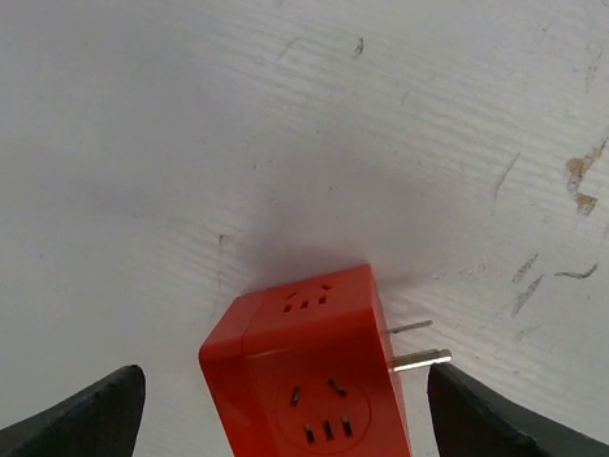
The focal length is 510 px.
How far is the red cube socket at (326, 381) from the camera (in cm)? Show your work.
True size: about 5.7 cm
Edges: (218, 408), (390, 366)
Size in pixels = sqrt((390 - 218)^2 + (408 - 366)^2) = 177 px
Depth = focal length * true size / size in pixels = 510 * 5.7 / 177 = 16.4 cm
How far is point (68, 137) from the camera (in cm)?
20.2
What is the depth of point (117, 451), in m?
0.125
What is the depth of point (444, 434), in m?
0.131
